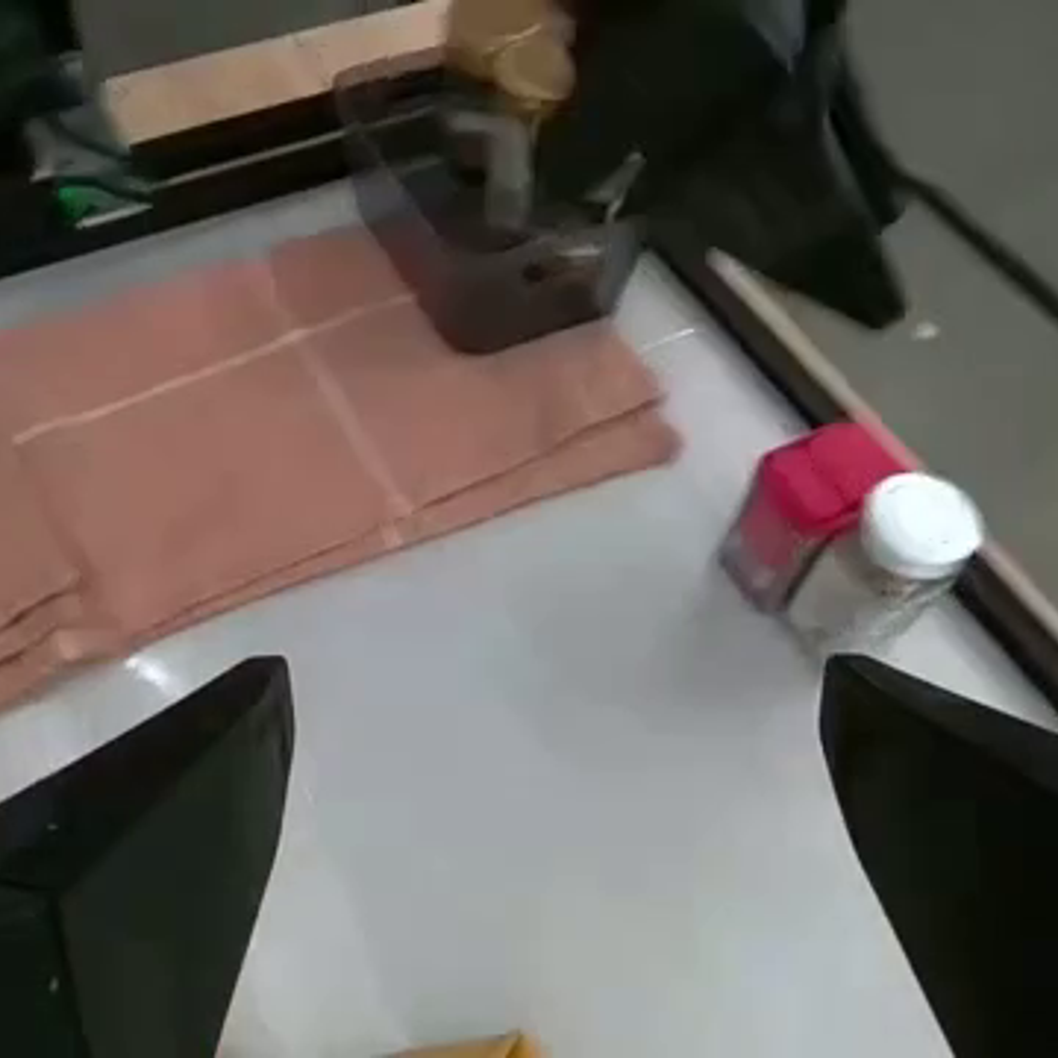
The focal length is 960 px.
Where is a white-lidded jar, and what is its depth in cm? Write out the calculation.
Pixel: (886, 568)
Opposite edges: (843, 536), (929, 603)
Span in the image = √((929 - 843)² + (603 - 536)²) = 109 px
Real span ≈ 4.5 cm
Distance from the camera = focal length · real span / span in the image = 960 · 4.5 / 109 = 39.6 cm
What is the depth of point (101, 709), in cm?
44.8
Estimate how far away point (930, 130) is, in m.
2.250
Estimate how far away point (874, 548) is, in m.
0.394
